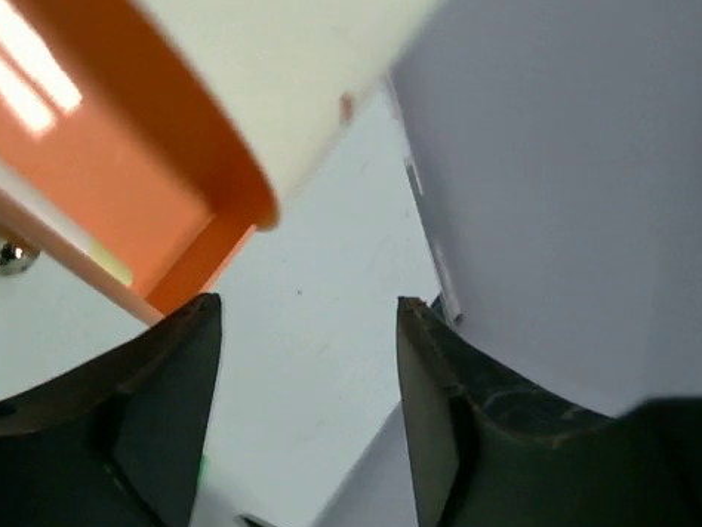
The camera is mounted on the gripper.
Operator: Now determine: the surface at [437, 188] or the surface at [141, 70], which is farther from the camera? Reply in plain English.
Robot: Of the surface at [437, 188] and the surface at [141, 70], the one with the larger depth is the surface at [437, 188].
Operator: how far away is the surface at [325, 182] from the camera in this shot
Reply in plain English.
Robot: The camera is separated from the surface at [325, 182] by 642 mm.
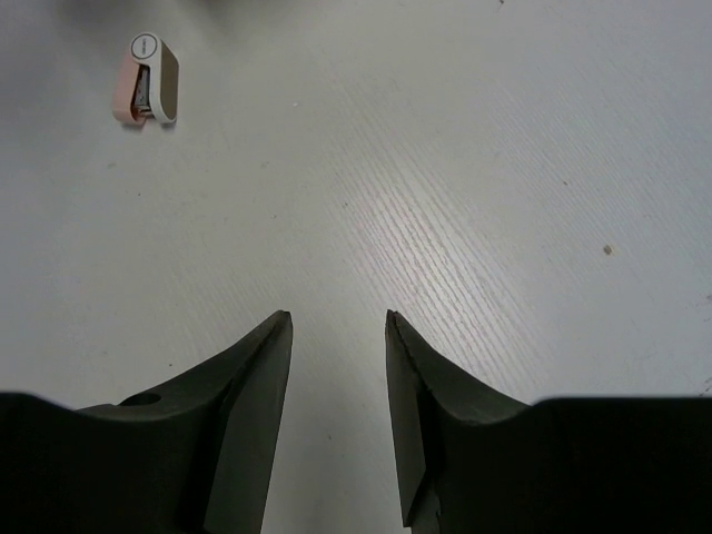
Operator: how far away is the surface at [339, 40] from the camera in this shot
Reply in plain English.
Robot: The camera is separated from the surface at [339, 40] by 341 mm.
